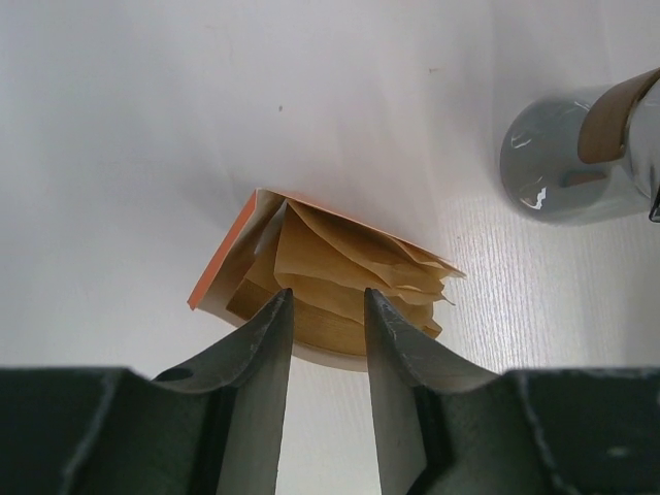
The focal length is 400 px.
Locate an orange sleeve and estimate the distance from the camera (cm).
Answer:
(223,270), 15.2 cm

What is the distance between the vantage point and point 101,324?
0.28 meters

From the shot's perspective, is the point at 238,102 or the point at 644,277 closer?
the point at 238,102

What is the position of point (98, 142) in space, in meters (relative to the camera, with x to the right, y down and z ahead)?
(-0.156, -0.072, 0.265)

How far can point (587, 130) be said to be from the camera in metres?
0.20

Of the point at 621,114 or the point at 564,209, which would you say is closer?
the point at 621,114

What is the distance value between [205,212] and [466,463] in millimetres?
250

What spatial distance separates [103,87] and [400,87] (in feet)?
0.64

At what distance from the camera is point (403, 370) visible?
3.10 inches

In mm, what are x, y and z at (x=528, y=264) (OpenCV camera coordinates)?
(138, 10, 284)

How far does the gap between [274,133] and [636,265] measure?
0.892 feet

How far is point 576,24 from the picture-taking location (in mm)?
264

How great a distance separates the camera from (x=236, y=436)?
6.8 centimetres

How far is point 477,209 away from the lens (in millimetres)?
278

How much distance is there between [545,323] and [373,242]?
17.1 centimetres

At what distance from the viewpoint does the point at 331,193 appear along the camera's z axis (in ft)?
0.90

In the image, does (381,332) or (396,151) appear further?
(396,151)

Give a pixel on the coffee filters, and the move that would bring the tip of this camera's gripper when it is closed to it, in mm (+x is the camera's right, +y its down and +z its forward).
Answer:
(339, 263), offset (4, -12, 24)

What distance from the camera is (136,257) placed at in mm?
276
